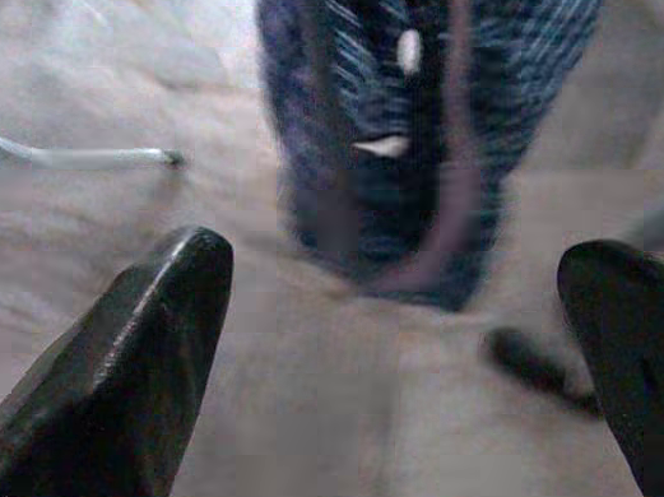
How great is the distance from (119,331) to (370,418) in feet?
2.268

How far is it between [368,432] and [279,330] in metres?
0.193

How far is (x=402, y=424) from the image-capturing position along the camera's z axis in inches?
27.78

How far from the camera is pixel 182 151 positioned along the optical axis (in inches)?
35.87

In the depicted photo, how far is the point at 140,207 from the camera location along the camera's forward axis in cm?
88.2

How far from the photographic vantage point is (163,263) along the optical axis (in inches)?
3.12

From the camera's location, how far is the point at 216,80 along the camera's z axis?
963 mm

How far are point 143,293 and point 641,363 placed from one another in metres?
0.072

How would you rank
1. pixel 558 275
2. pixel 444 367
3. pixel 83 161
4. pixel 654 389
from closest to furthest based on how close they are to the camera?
pixel 654 389 → pixel 558 275 → pixel 444 367 → pixel 83 161

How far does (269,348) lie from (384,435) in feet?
0.665

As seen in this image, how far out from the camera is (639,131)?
83.6cm

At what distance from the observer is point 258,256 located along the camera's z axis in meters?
0.825

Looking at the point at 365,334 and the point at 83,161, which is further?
the point at 83,161

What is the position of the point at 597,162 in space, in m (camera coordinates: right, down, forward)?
(0.441, -0.143, 0.825)

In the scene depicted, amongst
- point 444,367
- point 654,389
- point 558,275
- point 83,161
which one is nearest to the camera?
point 654,389

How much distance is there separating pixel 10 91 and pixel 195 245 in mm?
1123

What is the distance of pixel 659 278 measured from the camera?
0.072m

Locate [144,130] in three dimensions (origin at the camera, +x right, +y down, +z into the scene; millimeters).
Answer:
(-333, -211, 934)

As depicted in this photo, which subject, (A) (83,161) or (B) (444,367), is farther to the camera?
(A) (83,161)

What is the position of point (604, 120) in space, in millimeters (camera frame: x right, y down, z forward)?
(470, -220, 851)

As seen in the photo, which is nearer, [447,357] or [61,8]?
[447,357]

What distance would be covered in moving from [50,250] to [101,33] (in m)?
0.461

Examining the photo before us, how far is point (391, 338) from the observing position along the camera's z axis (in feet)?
2.461
